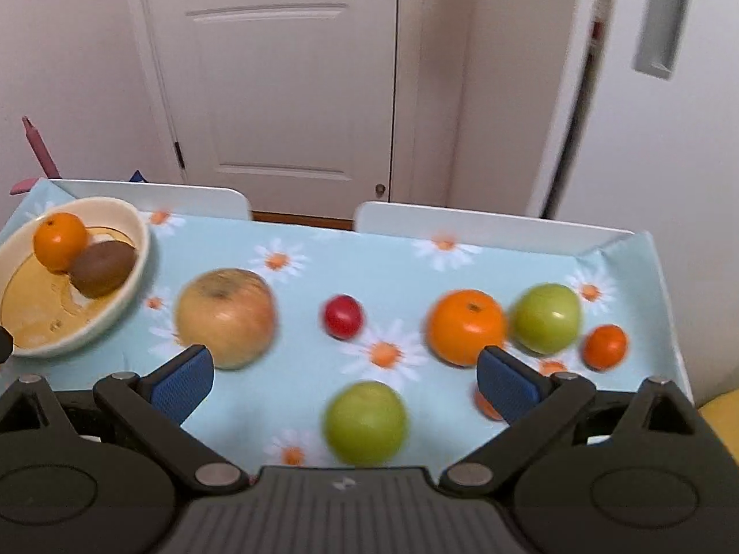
How far is the kiwi at (101,269) from the small red fruit at (344,319)?
a: 10 cm b: 22 cm
Answer:
b
Can I get the width of the small red fruit at (344,319)?
a: 2 cm b: 3 cm
Answer:
b
